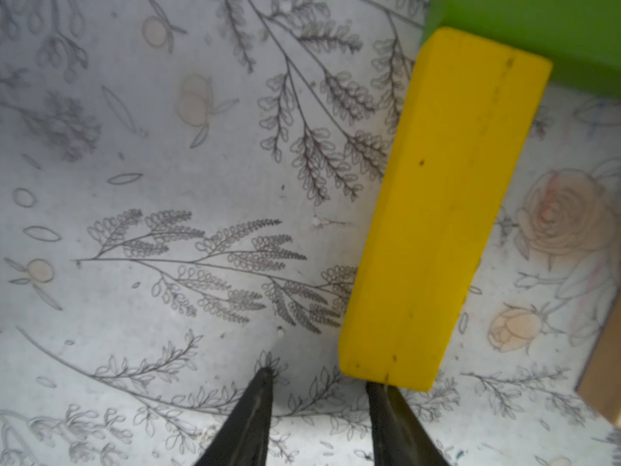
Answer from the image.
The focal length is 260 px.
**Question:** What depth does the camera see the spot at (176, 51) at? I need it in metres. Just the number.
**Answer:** 0.075

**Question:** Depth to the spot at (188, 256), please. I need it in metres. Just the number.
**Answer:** 0.088

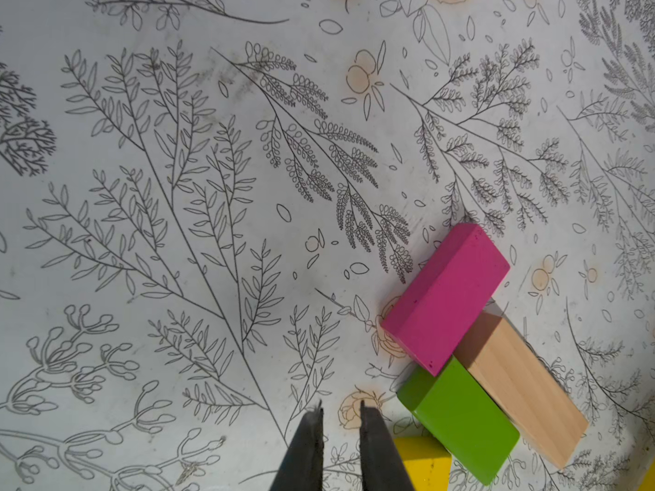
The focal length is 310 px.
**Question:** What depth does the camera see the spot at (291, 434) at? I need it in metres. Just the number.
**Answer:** 0.132

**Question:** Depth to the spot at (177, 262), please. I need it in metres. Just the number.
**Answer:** 0.114

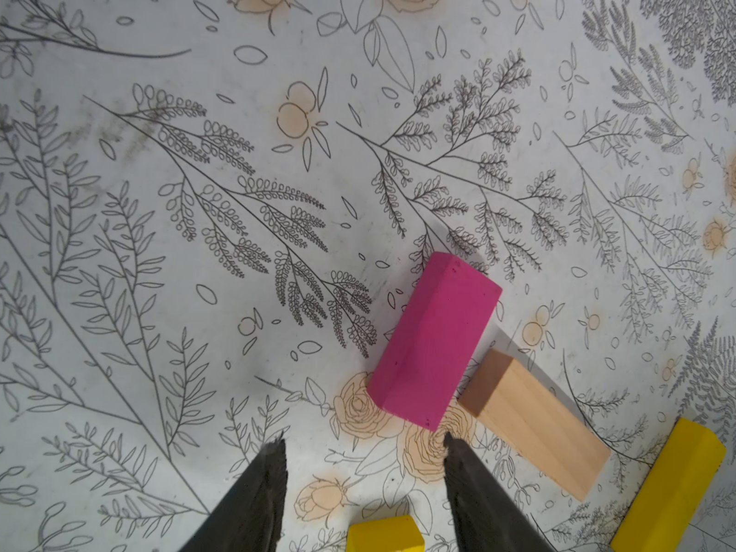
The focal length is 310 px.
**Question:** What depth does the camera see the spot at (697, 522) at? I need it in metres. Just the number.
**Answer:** 0.233

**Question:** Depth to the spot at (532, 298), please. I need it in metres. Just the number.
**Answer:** 0.152

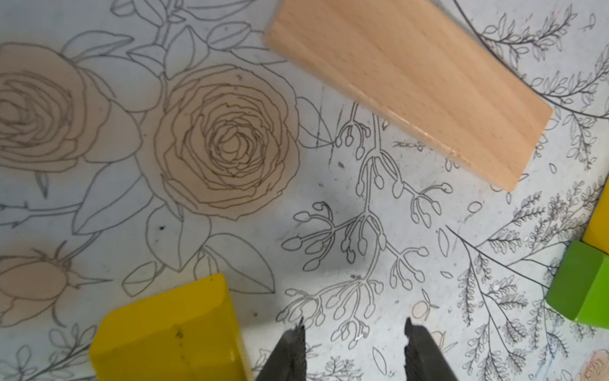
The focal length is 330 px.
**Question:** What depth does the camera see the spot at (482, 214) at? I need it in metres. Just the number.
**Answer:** 0.122

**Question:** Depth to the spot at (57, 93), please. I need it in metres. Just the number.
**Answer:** 0.080

